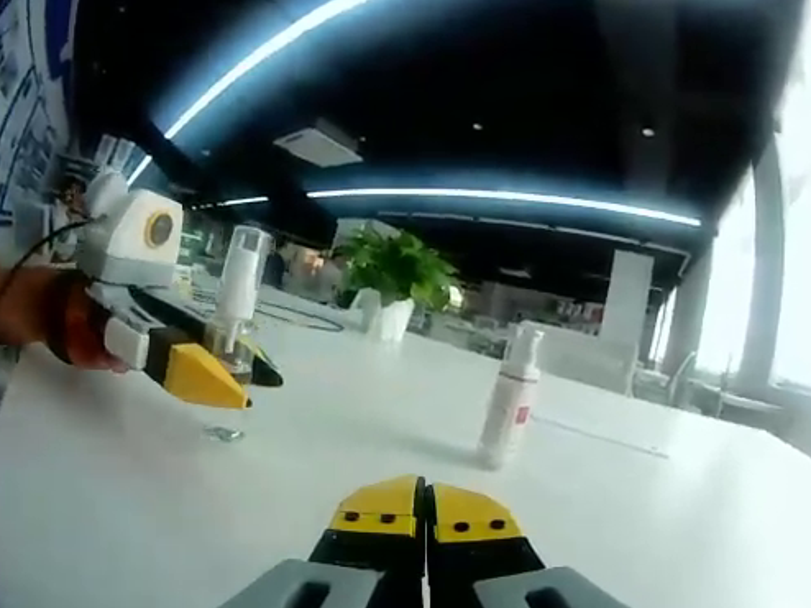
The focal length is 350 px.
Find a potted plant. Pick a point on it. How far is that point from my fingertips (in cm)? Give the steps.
Where the fingertips would meet: pixel (463, 454), depth ~ 12.8 cm
Potted plant: pixel (394, 273), depth ~ 91.7 cm
Ahead = object depth - fingertip depth = 91.7 - 12.8 = 78.9 cm
Right of the fingertips ~ -11.7 cm
Down from the fingertips ~ -15.8 cm
Straight-line distance = sqrt(ahead**2 + right**2 + down**2) = sqrt(78.9**2 + (-11.7)**2 + (-15.8)**2) = 81.3 cm
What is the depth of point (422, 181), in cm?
421.5
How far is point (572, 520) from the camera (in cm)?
19.5
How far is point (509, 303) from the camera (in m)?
5.23
